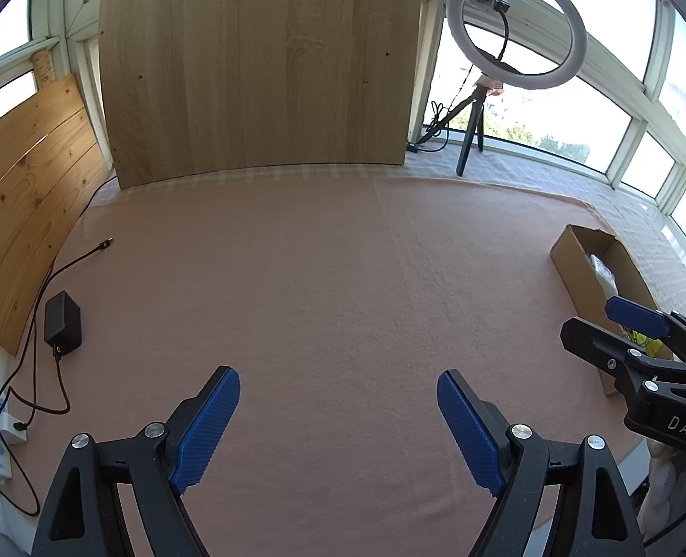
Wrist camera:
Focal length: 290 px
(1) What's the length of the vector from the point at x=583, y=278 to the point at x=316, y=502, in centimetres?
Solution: around 42.2 centimetres
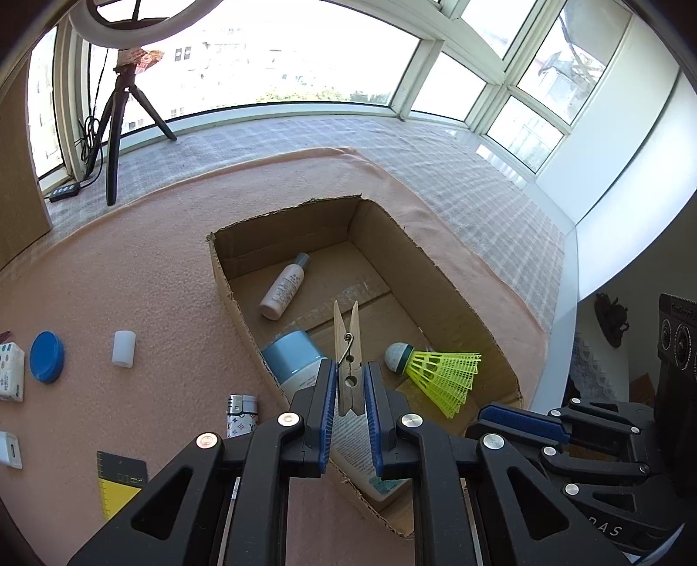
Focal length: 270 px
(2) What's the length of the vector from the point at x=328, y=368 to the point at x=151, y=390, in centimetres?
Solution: around 16.3 centimetres
